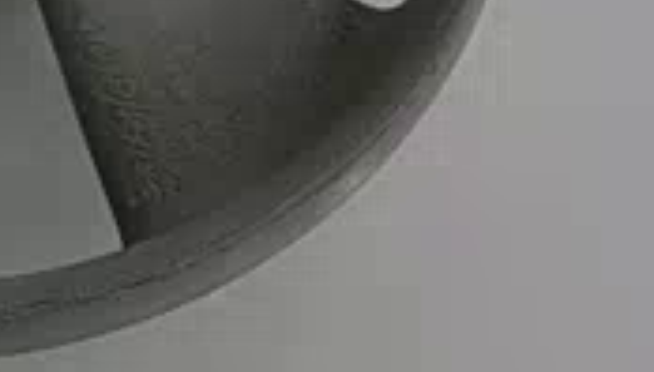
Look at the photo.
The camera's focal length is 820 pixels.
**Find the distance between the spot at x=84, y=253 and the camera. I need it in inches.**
10.3 in.

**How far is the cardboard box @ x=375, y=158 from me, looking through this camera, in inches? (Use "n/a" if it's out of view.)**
n/a

